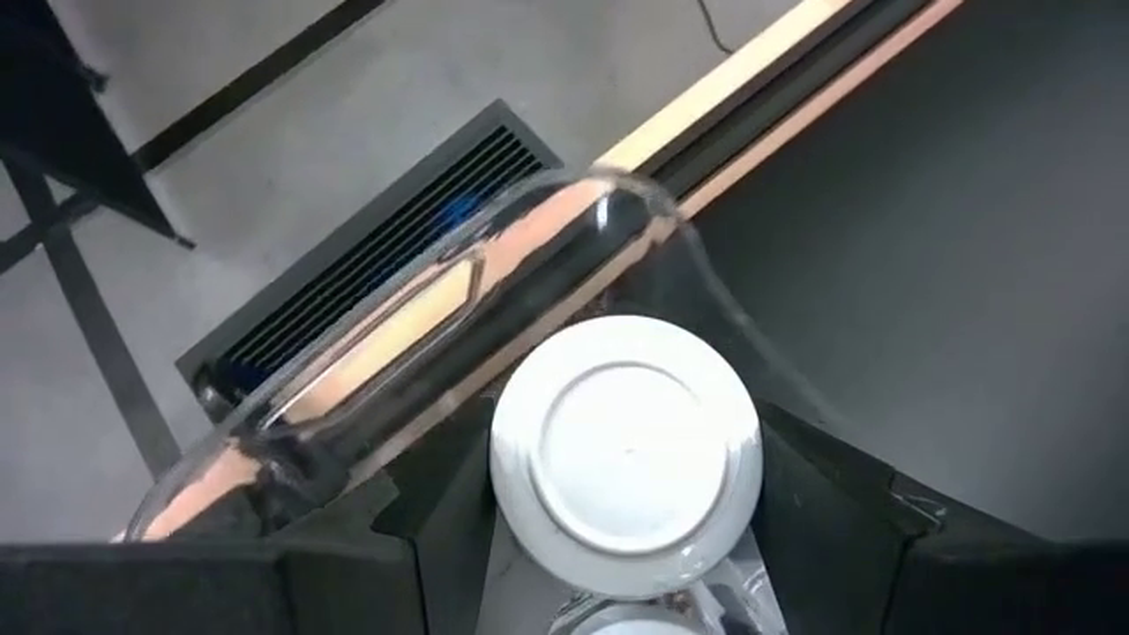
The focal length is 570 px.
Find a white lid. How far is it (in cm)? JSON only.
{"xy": [627, 448], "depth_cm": 8.8}
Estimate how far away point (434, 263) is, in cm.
15.1
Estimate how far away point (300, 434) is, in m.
0.23
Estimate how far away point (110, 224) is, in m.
1.28
